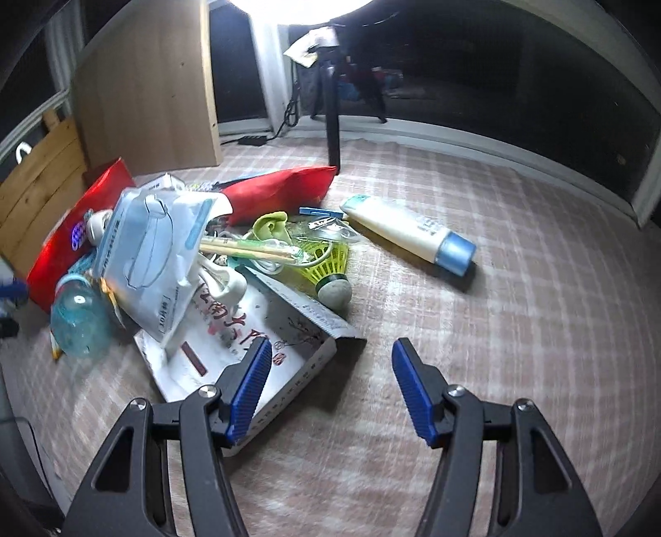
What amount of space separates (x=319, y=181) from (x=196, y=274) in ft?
0.442

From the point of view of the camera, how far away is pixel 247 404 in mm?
76

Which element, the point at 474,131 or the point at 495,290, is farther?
the point at 474,131

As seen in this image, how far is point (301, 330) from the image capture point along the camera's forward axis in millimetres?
160

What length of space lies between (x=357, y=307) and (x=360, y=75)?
0.407m

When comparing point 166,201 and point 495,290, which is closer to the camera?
point 166,201

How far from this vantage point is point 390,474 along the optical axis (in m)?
0.130

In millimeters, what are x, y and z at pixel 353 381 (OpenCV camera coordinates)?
(15, 78, 173)

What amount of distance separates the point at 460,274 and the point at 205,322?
21.1cm

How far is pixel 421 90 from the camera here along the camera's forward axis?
344 millimetres

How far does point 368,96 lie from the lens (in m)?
0.378

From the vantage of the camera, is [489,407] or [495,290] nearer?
[489,407]

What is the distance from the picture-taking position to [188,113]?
323mm

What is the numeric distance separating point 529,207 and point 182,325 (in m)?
0.436

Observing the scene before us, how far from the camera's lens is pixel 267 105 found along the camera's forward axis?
38.0 centimetres

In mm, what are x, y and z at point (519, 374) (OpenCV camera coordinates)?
(156, 83, 157)

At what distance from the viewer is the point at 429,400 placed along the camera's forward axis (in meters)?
0.069

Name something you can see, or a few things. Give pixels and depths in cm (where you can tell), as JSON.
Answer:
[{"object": "white tube", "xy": [406, 233], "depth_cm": 22.0}, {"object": "red box", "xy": [68, 243]}]
